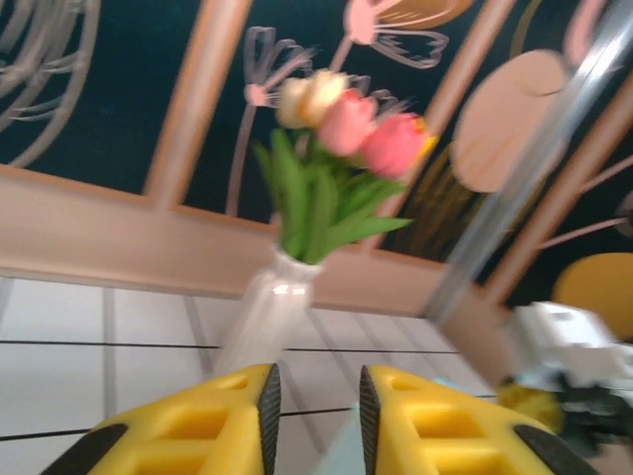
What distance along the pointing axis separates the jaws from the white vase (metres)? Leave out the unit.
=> 0.218
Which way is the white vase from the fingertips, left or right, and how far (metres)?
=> left 0.035
